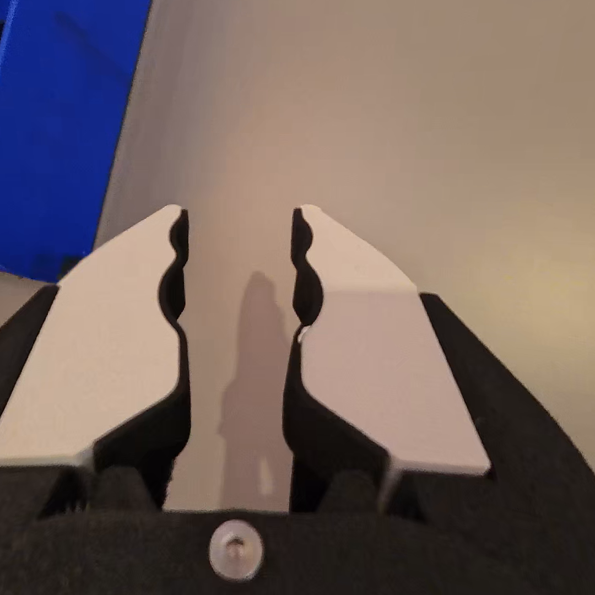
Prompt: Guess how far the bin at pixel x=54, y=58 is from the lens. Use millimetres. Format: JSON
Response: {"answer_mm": 217}

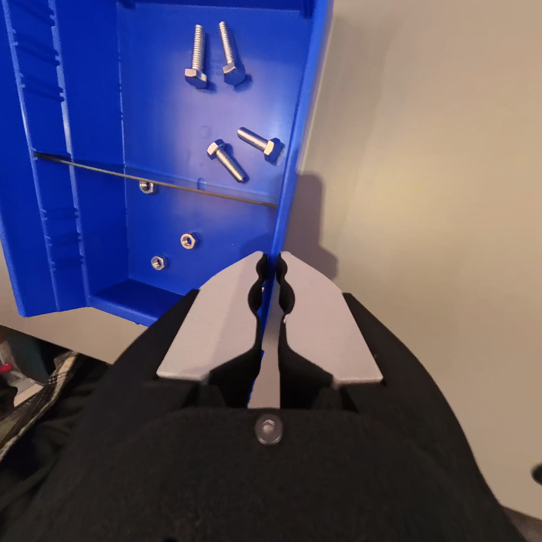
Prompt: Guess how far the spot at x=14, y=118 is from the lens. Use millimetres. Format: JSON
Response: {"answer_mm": 159}

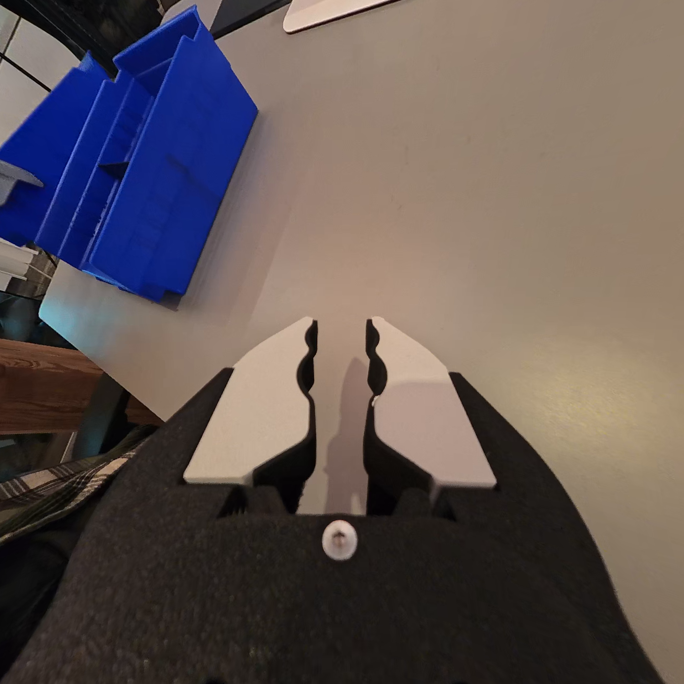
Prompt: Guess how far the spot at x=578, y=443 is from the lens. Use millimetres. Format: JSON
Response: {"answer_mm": 152}

